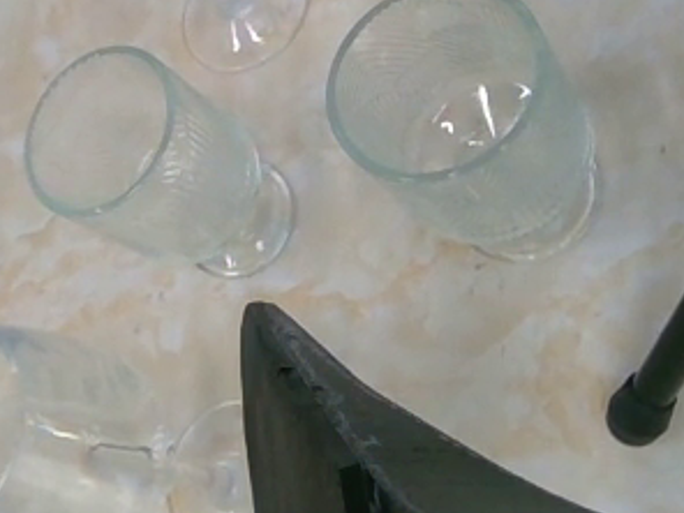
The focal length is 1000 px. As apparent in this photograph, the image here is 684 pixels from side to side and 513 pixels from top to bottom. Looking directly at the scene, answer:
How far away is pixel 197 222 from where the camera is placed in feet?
1.233

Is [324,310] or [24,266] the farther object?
[24,266]

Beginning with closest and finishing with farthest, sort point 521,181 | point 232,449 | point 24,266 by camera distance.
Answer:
point 521,181, point 232,449, point 24,266

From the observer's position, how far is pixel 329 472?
0.090m

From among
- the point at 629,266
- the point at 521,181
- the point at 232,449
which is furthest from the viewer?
the point at 232,449

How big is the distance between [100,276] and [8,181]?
0.089 m

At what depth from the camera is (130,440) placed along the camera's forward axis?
44.5 centimetres

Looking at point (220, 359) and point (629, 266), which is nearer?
point (629, 266)

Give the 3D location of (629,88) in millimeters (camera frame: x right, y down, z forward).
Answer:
(107, -65, 408)

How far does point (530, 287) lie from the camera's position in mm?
401

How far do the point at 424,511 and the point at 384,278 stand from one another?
0.346 m

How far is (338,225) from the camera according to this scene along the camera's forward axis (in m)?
0.438

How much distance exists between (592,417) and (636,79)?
0.129 meters

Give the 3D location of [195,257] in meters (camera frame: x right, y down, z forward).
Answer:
(-0.060, 0.001, 0.402)

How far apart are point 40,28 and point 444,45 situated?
0.960 feet

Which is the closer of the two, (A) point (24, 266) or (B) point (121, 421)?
(B) point (121, 421)

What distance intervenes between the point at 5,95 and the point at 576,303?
326 millimetres

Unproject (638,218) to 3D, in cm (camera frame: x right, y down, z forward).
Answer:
(10.5, -1.5, 39.4)

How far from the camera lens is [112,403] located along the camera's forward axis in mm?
451

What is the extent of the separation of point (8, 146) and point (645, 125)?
31.9cm

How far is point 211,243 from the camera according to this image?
15.56 inches

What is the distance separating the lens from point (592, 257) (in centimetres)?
39.6

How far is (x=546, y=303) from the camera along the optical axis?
398 mm
